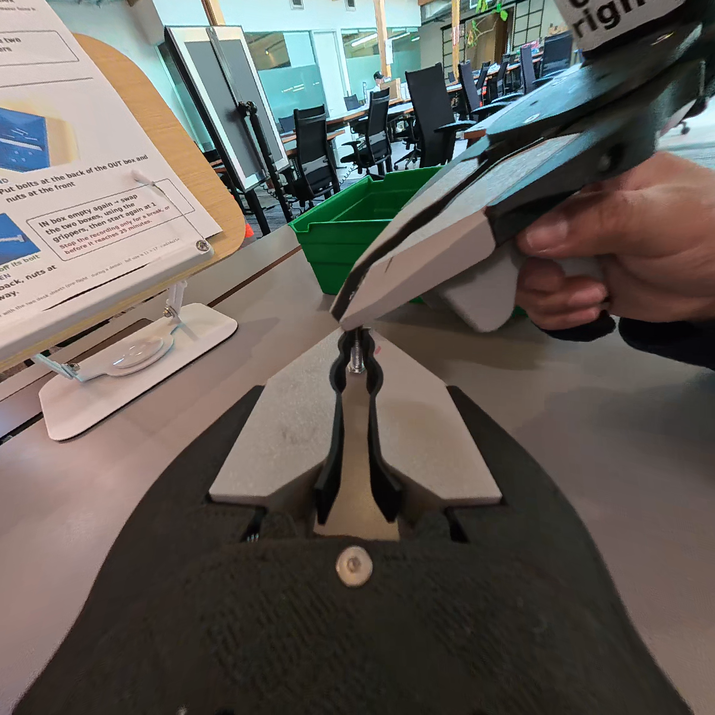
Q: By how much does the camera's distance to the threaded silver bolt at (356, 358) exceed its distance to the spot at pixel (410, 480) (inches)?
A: I'd say 2.9 inches.
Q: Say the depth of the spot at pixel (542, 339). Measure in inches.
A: The depth is 10.8 inches.
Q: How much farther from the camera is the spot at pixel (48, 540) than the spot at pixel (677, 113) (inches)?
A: It's 4.9 inches deeper.
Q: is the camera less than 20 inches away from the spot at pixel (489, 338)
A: yep
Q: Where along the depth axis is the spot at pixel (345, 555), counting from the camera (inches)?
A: About 2.0 inches.
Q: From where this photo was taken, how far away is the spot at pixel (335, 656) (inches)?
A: Maybe 1.6 inches.
